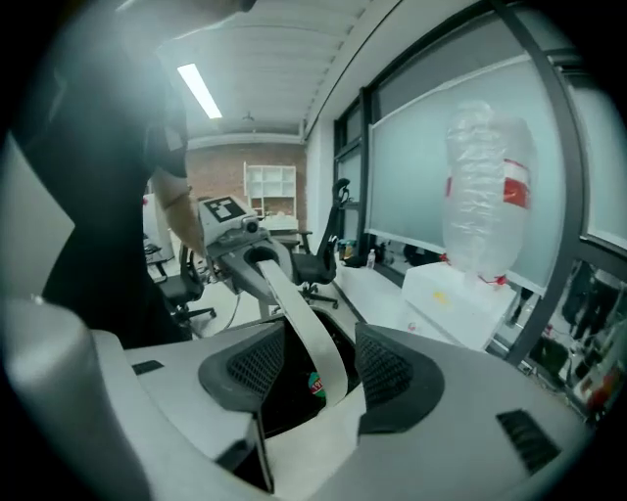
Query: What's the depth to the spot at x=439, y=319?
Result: 30.7 centimeters.
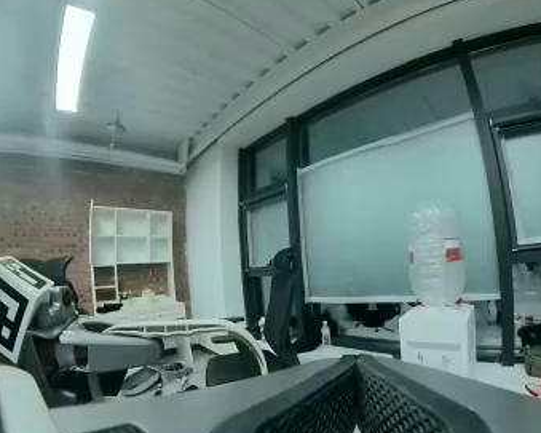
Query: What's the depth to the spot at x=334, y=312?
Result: 194.4 centimeters.
